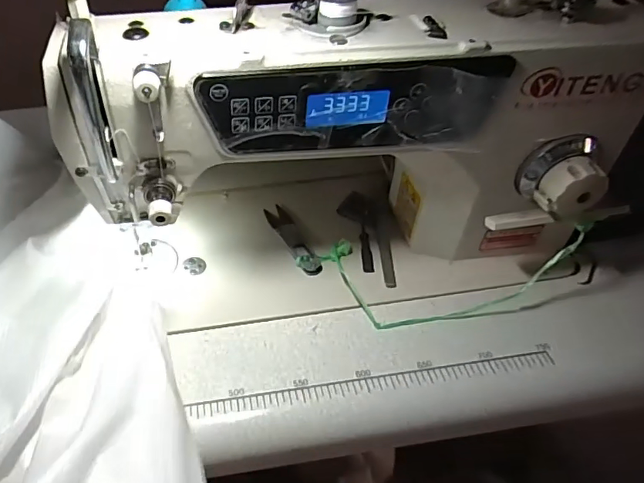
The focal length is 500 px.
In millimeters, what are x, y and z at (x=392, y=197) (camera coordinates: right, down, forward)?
(69, -45, 517)

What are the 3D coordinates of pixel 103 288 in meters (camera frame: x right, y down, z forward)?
(-0.173, 0.038, 0.377)

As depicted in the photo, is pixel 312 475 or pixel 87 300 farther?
pixel 312 475

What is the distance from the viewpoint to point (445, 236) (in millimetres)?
469

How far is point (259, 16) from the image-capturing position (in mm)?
341

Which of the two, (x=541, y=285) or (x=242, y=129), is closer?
(x=242, y=129)

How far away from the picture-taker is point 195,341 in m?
0.404

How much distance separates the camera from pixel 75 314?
34.9 cm

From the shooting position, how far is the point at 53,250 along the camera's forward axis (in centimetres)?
40.4

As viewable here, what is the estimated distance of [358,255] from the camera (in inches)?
18.83

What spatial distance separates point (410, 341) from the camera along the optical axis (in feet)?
1.391

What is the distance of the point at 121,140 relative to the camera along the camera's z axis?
322 mm

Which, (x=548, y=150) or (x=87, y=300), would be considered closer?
(x=87, y=300)

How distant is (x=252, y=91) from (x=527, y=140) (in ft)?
0.710

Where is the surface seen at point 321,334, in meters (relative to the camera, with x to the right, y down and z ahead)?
(-0.002, 0.076, 0.419)

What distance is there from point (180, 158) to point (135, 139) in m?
0.035

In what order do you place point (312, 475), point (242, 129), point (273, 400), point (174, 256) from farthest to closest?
point (312, 475) → point (174, 256) → point (273, 400) → point (242, 129)

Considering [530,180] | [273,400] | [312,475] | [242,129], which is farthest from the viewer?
[312,475]

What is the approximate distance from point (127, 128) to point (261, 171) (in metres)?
0.233

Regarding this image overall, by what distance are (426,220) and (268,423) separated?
0.732 ft

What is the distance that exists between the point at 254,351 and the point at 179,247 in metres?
0.136

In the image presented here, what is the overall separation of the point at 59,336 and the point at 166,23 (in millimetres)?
230

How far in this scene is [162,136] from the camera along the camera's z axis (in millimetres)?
323
